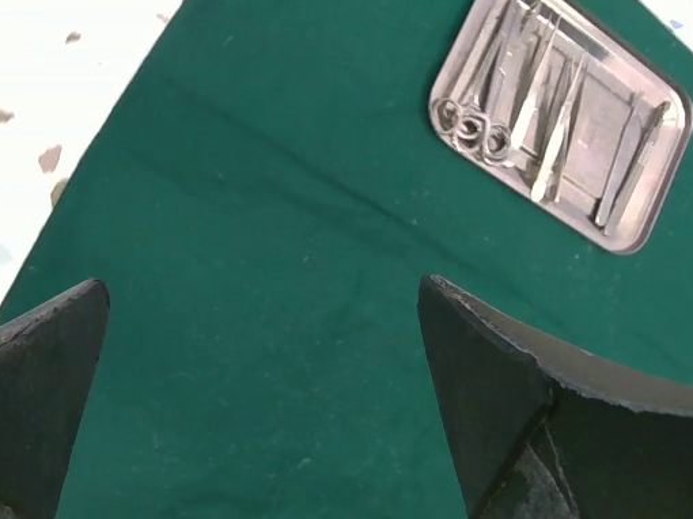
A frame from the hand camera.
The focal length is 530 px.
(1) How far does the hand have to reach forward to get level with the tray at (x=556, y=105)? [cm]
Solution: 26.7 cm.
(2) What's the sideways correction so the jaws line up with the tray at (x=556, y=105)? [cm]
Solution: Just about 23.0 cm right.
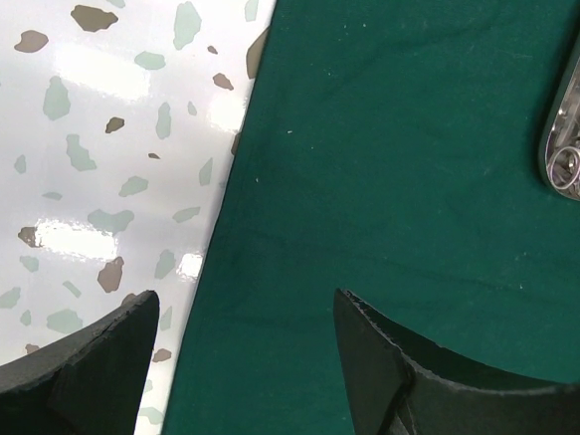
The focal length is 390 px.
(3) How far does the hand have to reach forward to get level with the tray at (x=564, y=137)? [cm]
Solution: 12.9 cm.
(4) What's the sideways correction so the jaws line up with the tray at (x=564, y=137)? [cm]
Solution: Just about 20.2 cm right.
